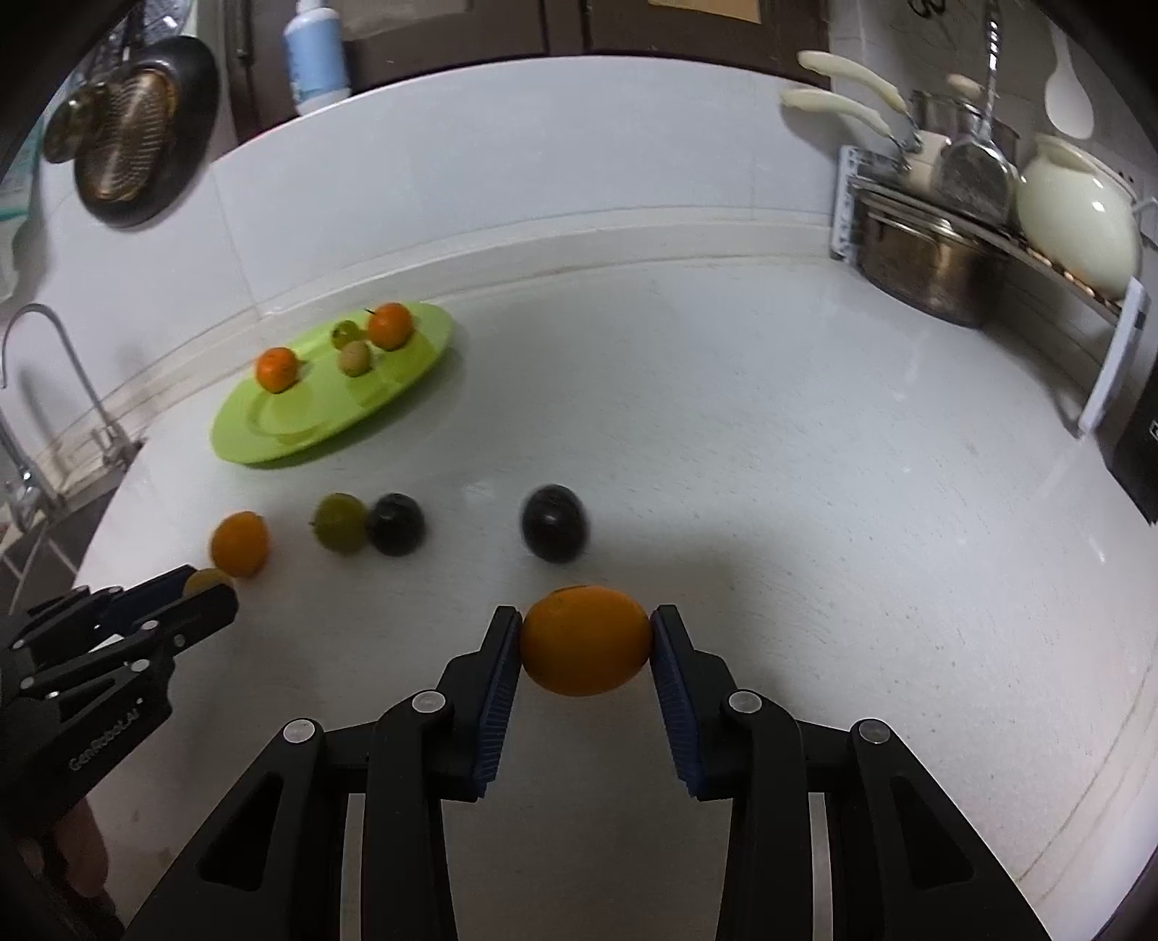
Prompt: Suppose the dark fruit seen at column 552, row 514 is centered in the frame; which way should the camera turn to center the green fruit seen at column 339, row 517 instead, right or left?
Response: left

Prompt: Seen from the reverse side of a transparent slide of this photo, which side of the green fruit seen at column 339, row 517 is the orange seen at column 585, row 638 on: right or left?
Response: left

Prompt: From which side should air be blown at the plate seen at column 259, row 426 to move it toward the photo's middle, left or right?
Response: left

